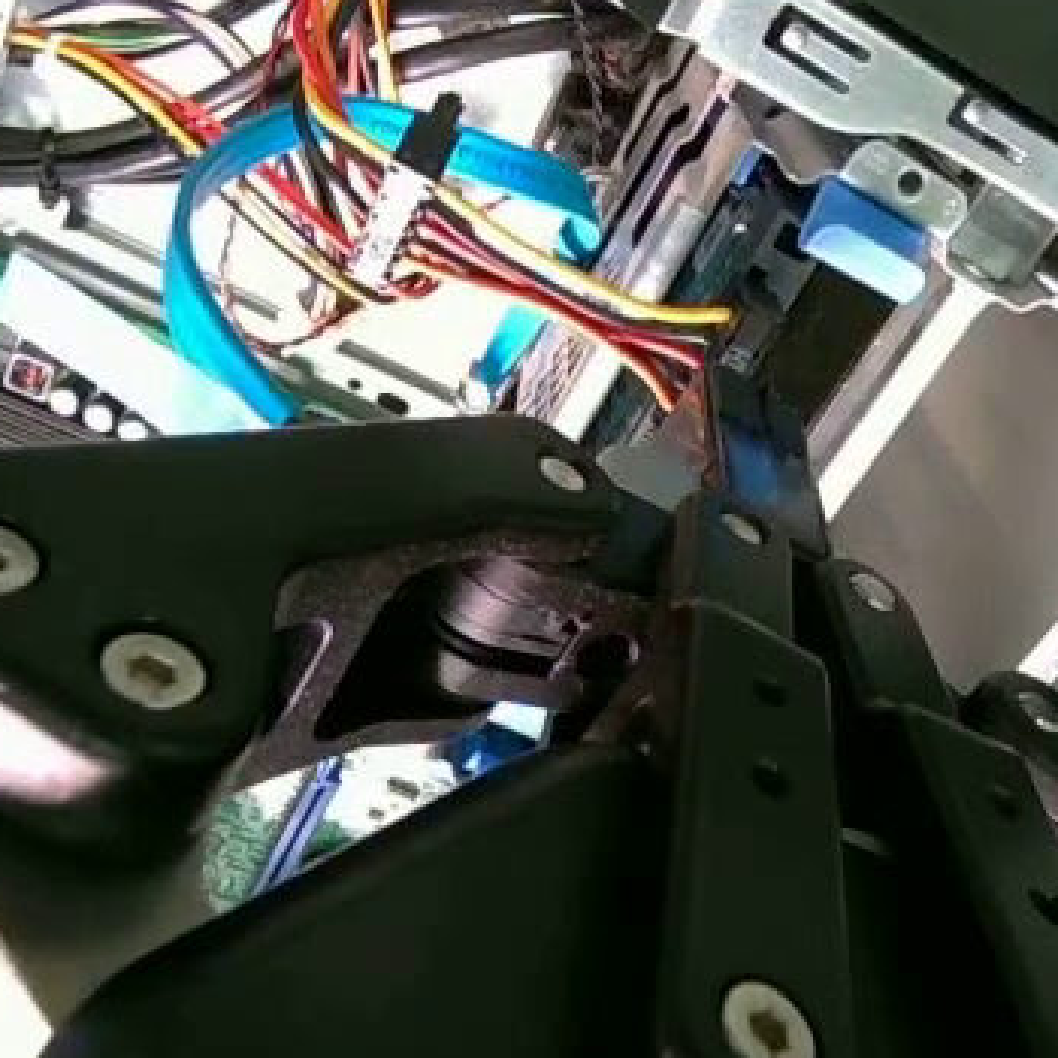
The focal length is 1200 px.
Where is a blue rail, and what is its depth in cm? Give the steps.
Pixel: (853, 219)
Edges: (807, 209), (924, 274)
Apparent size = √((924 - 807)² + (274 - 209)²) = 134 px
Physical size ≈ 1.7 cm
Distance = focal length · physical size / apparent size = 1200 · 1.7 / 134 = 15.2 cm
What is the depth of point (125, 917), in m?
0.069
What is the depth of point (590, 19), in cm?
22.5
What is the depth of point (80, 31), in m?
0.260
